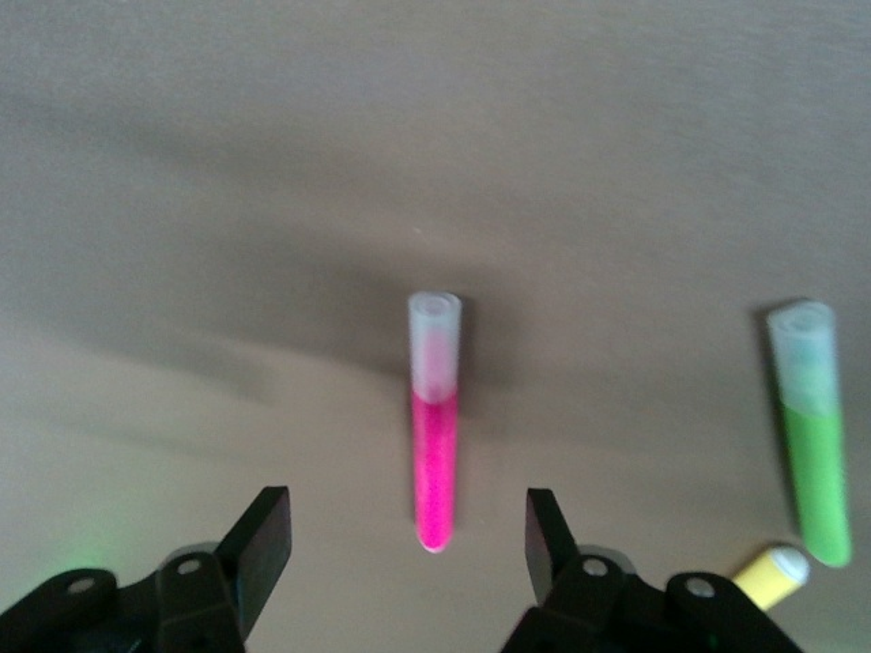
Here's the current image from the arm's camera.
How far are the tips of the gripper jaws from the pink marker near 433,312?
Approximately 6.9 centimetres.
